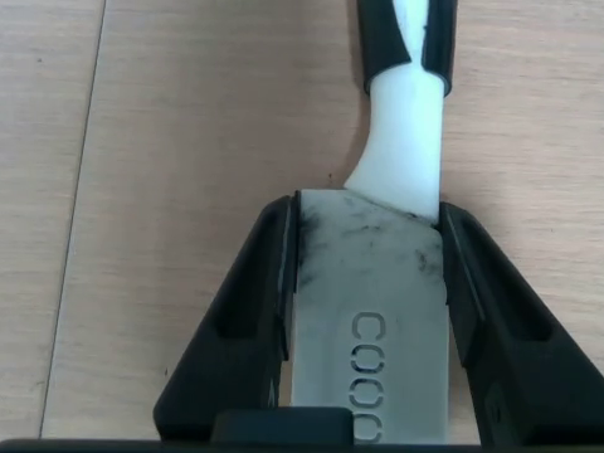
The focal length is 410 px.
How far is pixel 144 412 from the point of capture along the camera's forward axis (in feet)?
0.479

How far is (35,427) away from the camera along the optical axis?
0.147m

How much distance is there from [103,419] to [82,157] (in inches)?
3.82

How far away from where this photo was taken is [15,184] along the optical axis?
167 mm

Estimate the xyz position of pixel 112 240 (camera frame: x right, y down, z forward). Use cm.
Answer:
(-7.1, 0.6, 16.1)

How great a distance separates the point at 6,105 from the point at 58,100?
0.067ft

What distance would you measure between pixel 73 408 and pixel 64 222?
6.7 cm

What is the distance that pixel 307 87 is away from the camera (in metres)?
0.162

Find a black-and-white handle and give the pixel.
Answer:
(402, 136)

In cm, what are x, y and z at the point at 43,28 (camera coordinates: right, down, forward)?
(-10.2, -7.9, 17.2)

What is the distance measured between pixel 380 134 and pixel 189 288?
3.49 inches

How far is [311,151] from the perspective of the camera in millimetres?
159

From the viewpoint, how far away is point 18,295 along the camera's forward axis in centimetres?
15.6

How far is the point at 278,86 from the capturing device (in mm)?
162

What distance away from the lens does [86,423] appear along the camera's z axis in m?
0.146
